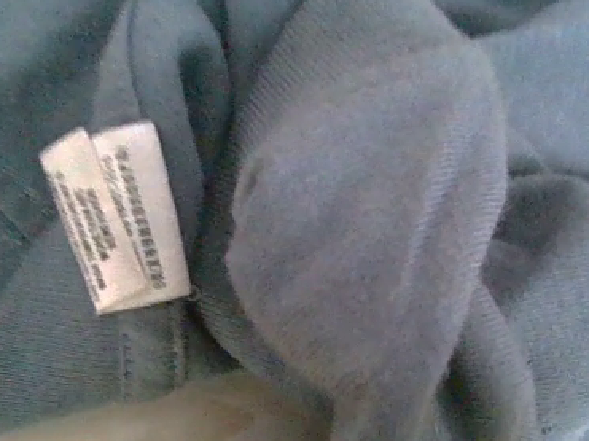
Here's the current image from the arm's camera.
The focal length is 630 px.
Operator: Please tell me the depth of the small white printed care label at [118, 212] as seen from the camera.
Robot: 9.7 centimeters
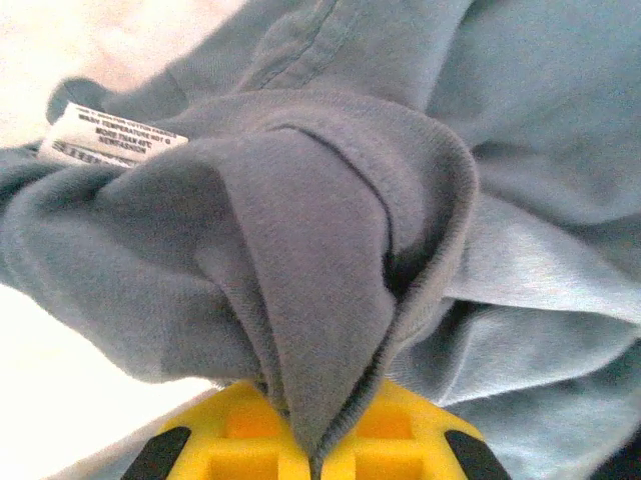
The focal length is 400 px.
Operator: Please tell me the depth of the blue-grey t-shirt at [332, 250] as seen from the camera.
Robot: 7.0 centimeters
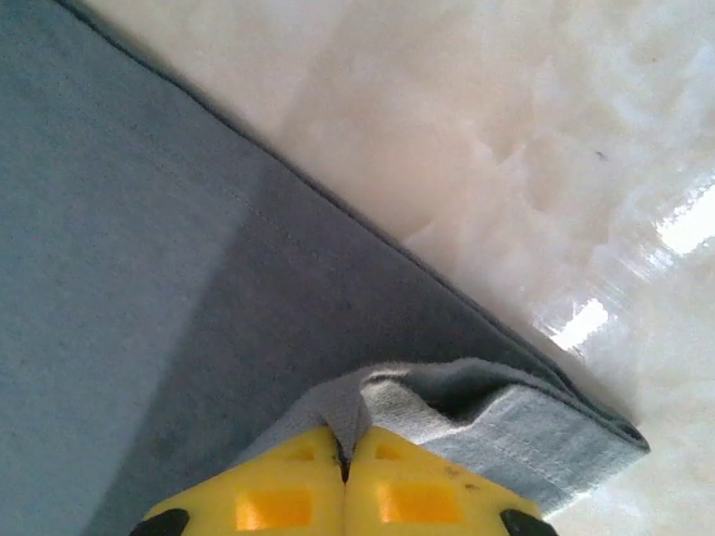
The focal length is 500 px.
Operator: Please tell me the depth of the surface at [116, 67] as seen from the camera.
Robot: 12.6 centimeters
